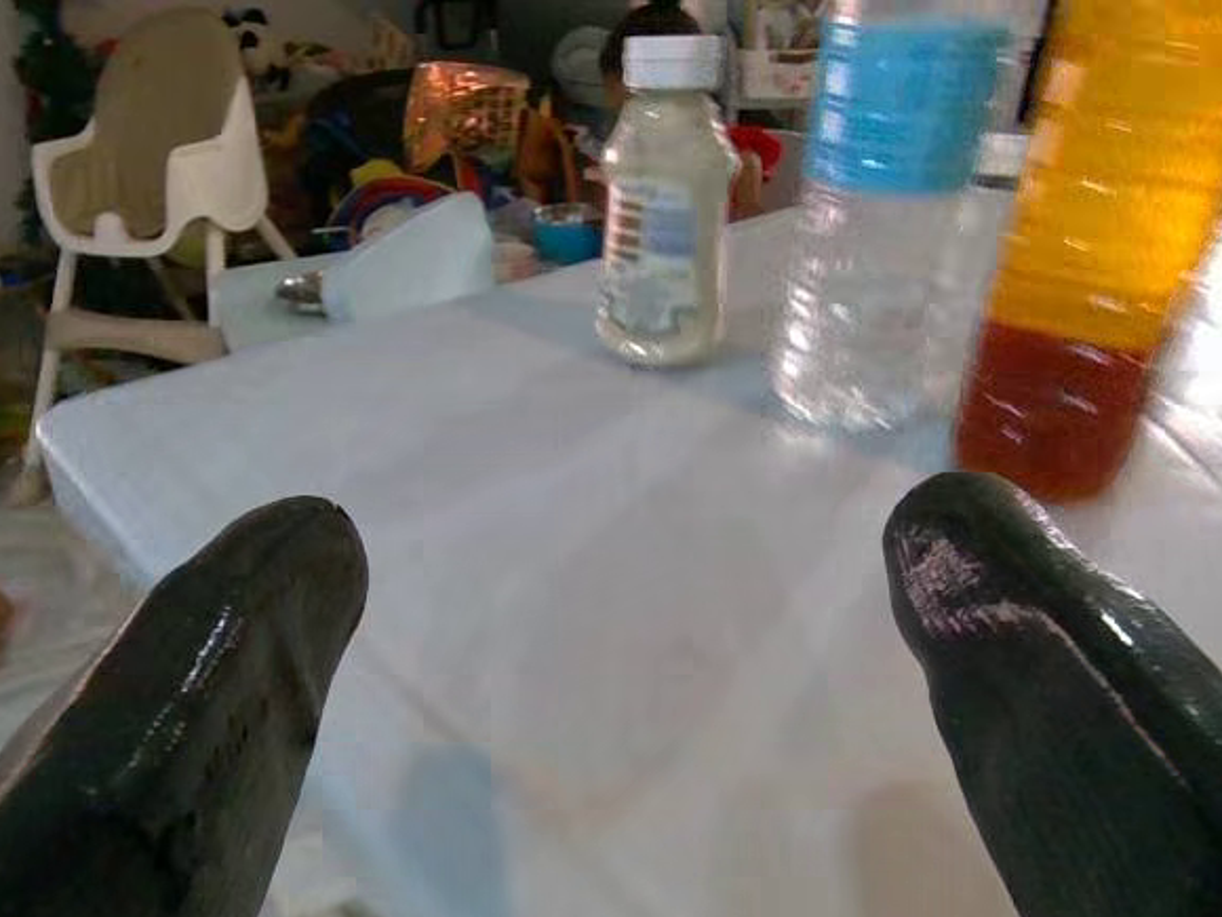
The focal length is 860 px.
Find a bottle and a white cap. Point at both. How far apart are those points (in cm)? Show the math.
Bottle: pixel (1121, 194), depth ≈ 24.8 cm
White cap: pixel (658, 62), depth ≈ 34.3 cm
Difference across the image ≈ 15.1 cm
Depth difference = 34.3 - 24.8 = 9.5 cm
Total distance = √(difference across the image² + depth difference²) = √(15.1² + 9.5²) = 17.8 cm
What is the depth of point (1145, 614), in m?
0.069
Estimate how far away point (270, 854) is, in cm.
7.9
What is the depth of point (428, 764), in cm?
20.3
